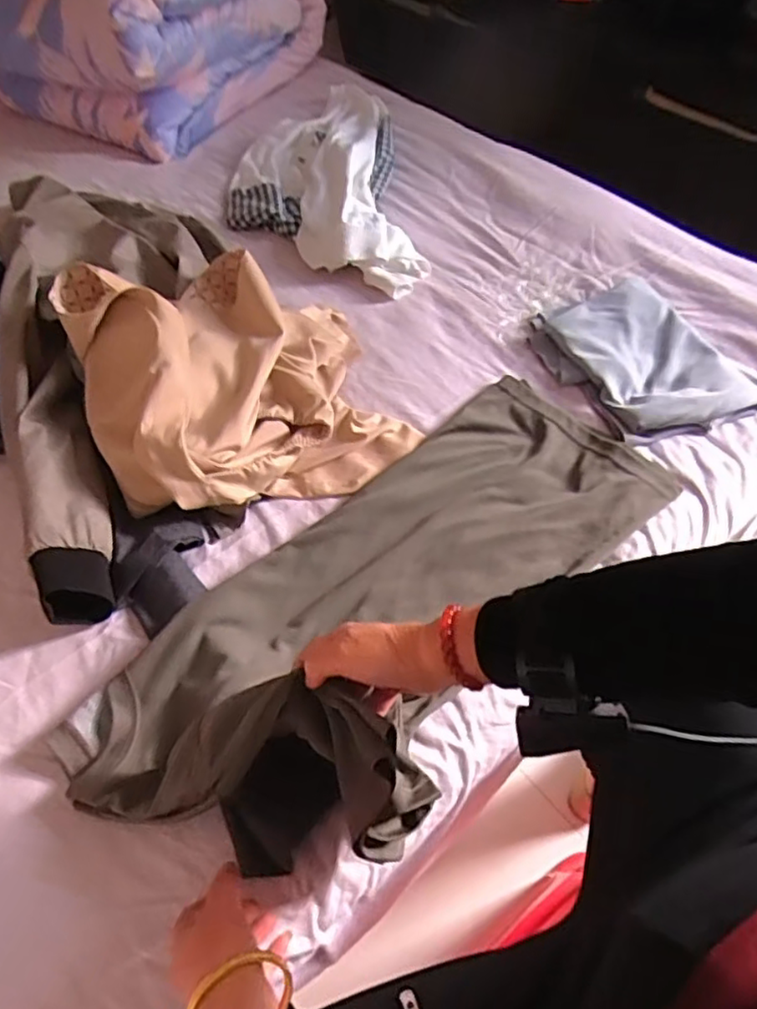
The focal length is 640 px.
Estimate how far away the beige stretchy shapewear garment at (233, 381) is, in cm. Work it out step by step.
Edges: (89, 432), (422, 435)
True span ≈ 37.2 cm
Span in the image = √((422 - 89)² + (435 - 432)²) = 333 px
Depth = focal length · true span / span in the image = 640 · 37.2 / 333 = 71.5 cm
